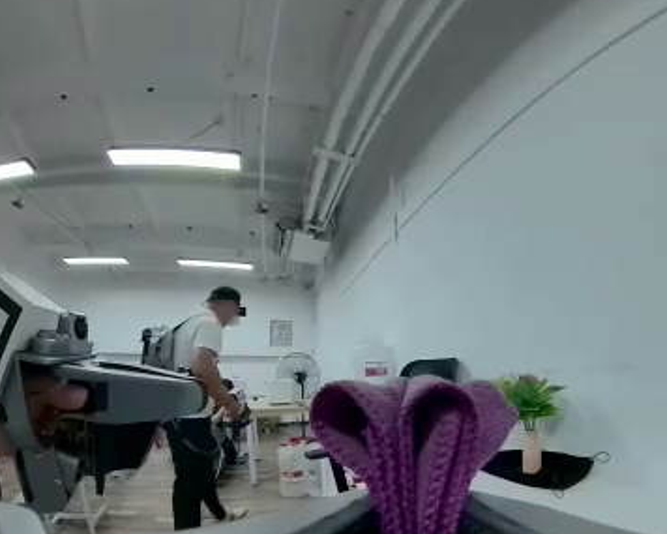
Where in the image can you see the folded cloth? -> (415, 497)
